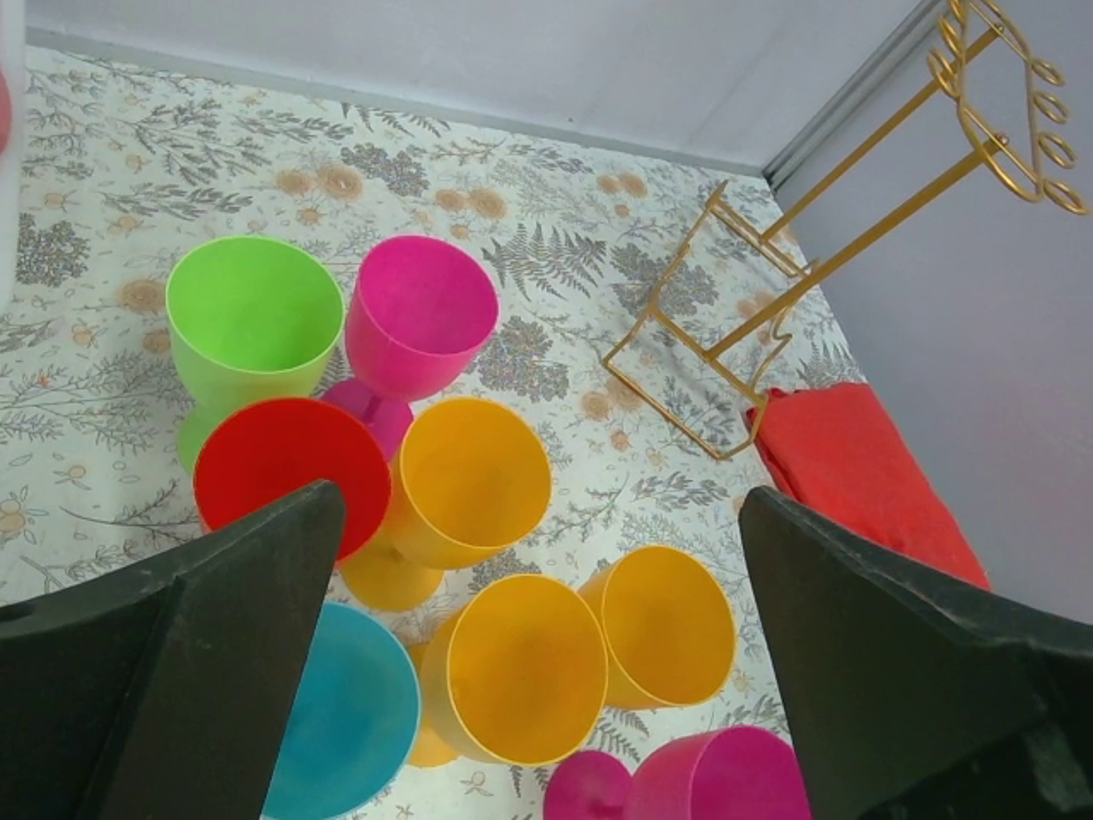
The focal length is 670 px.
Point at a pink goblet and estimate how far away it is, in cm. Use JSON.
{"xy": [422, 308], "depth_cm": 43.1}
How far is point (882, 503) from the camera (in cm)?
68.4
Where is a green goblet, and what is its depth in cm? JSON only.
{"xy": [257, 308], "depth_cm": 38.1}
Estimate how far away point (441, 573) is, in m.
0.475
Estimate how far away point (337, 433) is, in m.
0.323
